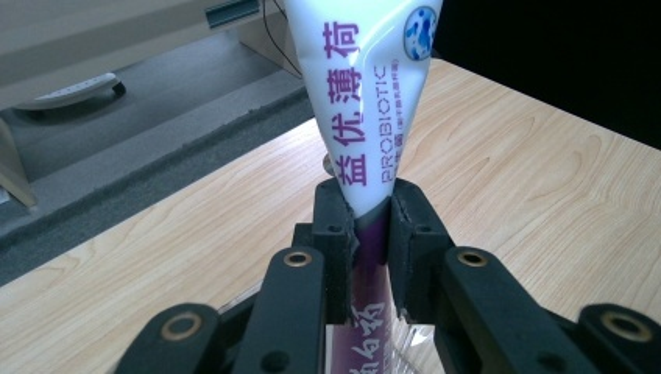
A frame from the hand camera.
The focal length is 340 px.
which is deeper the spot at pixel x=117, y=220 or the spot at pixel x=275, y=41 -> the spot at pixel x=275, y=41
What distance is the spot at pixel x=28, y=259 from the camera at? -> 40.7 inches
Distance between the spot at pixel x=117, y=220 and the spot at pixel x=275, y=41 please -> 41.9 inches
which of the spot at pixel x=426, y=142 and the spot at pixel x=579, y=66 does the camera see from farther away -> the spot at pixel x=579, y=66
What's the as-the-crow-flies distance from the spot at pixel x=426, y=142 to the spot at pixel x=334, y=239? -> 12.5 inches
